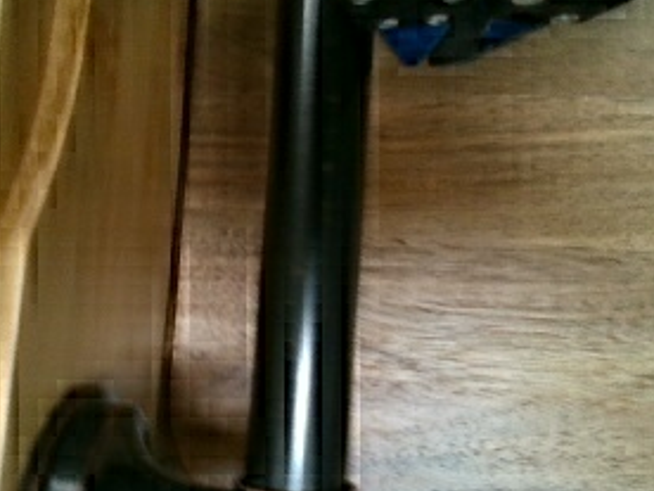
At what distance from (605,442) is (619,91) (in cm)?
10.1

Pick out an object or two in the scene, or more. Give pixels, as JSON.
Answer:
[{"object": "bar", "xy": [306, 257]}]

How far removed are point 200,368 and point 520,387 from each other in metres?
0.095

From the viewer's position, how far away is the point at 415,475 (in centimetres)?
21.5

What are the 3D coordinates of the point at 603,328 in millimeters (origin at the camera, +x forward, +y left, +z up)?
(214, -79, -24)

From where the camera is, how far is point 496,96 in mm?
223

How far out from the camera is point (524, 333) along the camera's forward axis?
0.216m

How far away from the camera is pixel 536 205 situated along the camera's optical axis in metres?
0.219

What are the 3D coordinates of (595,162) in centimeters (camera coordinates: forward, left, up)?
(21.9, -7.8, 2.4)

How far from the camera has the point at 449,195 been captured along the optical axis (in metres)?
0.222

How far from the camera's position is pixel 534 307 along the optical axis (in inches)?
8.53

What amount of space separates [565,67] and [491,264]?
0.206 feet

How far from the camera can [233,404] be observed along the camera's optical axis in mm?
221

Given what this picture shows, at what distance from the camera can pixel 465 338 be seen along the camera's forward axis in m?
0.218

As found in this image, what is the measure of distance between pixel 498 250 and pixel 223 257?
0.273ft
